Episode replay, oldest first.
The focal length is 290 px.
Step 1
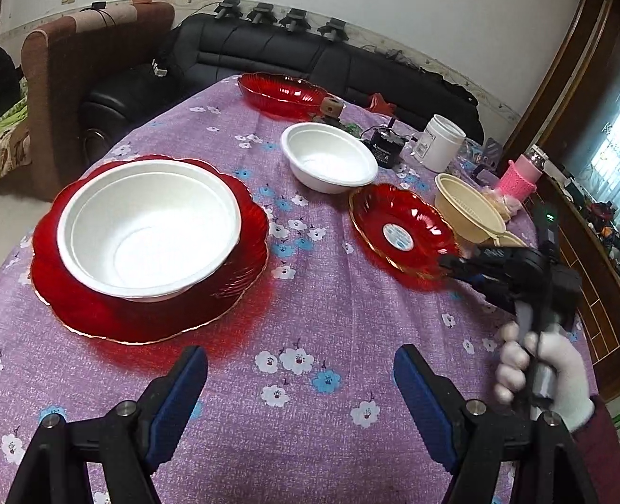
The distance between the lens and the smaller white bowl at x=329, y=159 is 41 cm.
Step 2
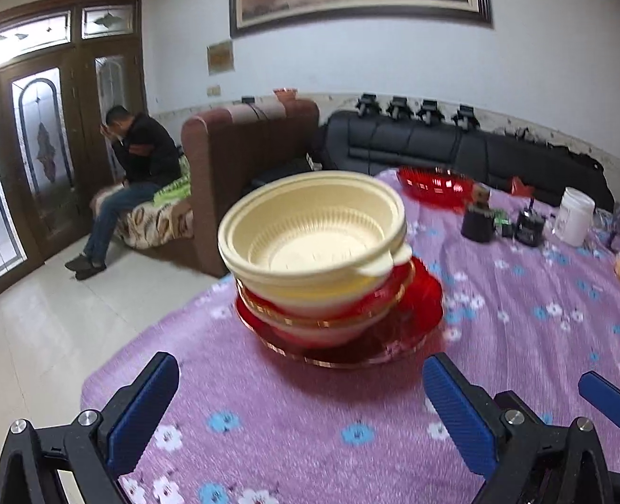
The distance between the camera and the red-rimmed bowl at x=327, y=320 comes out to 21 cm.
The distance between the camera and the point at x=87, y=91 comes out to 191 cm.
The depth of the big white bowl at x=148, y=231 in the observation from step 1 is 24 cm.
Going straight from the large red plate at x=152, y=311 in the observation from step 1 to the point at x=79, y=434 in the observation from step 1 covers 13 cm.
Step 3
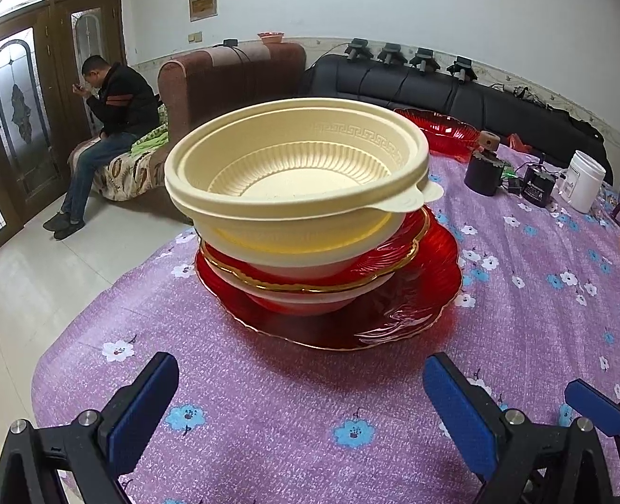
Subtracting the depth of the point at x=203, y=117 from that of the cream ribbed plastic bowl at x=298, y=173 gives -95 cm.
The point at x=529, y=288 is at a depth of 24 cm.
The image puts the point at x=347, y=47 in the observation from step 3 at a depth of 146 cm.
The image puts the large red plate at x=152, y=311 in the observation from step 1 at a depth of 18 cm.
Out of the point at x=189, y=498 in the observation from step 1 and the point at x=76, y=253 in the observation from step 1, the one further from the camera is the point at x=76, y=253 in the observation from step 1.
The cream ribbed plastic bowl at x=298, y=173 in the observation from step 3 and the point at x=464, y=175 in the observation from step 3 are 36 cm apart.
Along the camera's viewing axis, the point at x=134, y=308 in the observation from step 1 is 18 cm out.
